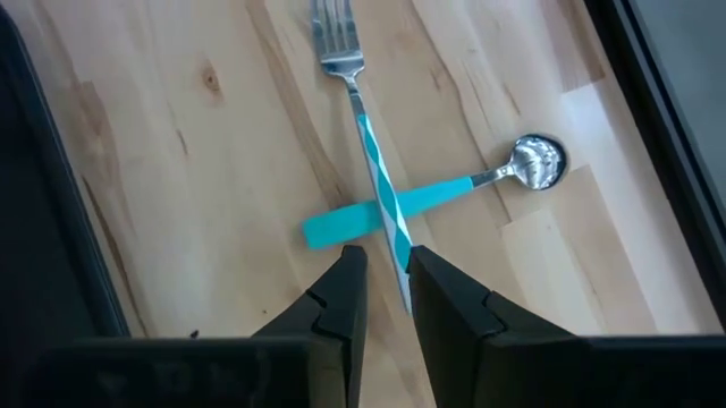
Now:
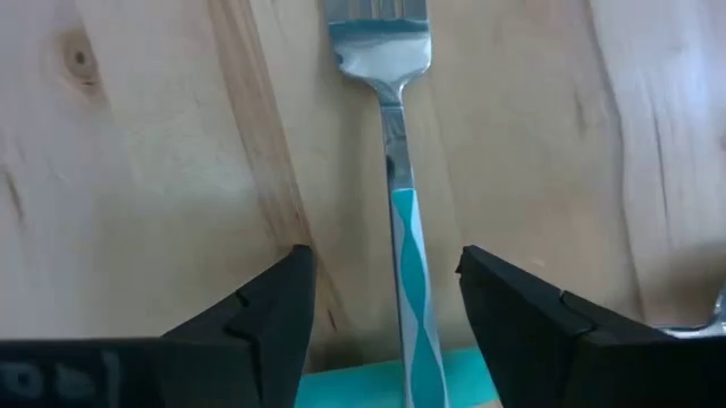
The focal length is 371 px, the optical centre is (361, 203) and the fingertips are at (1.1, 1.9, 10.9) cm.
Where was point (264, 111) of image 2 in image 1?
[295, 97]
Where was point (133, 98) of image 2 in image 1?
[235, 95]
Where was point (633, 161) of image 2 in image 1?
[465, 101]
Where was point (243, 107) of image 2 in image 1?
[285, 96]
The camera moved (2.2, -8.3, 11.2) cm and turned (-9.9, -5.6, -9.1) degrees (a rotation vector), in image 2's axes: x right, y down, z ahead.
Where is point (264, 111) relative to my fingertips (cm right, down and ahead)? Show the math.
Match in image 1: (295, 97)
Lens distortion: small
Corrected for the turn = (295, 97) rotated by (9.9, 5.6, 9.1) degrees = (352, 18)
Disparity in y = 18 - 111 = -93 px
Pixels from centre = 18 - 203 = -185 px
Depth = (focal length * move down - pixels from centre * move ahead) / disparity = (371 * (-8.3) - (-185) * 11.2) / (-93) = (-3079.3 - (-2072)) / (-93) = -1007.3 / (-93) = 10.8 cm
Right of the camera = (x - centre x) * depth / focal length = (264 - 361) * 10.8 / 371 = -2.8 cm
Down from the camera = (y - centre y) * depth / focal length = (111 - 203) * 10.8 / 371 = -2.7 cm
From the fingertips = (right, down, depth) - fingertips = (-2.8, -2.7, 10.8) - (1.1, 1.9, 10.9) = (-3.9, -4.6, -0.1) cm
Would closing now pinch that exact spot? no
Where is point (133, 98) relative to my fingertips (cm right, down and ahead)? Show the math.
Match in image 1: (235, 95)
Lens distortion: small
Corrected for the turn = (235, 95) rotated by (9.9, 5.6, 9.1) degrees = (291, 8)
Disparity in x = 291 - 133 = 158 px
Pixels from centre = 291 - 361 = -70 px
Depth = (focal length * move right - pixels from centre * move ahead) / disparity = (371 * 2.2 - (-70) * 11.2) / 158 = (816.2 - (-784)) / 158 = 1600.2 / 158 = 10.1 cm
Right of the camera = (x - centre x) * depth / focal length = (133 - 361) * 10.1 / 371 = -6.2 cm
Down from the camera = (y - centre y) * depth / focal length = (98 - 203) * 10.1 / 371 = -2.9 cm
From the fingertips = (right, down, depth) - fingertips = (-6.2, -2.9, 10.1) - (1.1, 1.9, 10.9) = (-7.3, -4.8, -0.8) cm
Would closing now pinch that exact spot? no
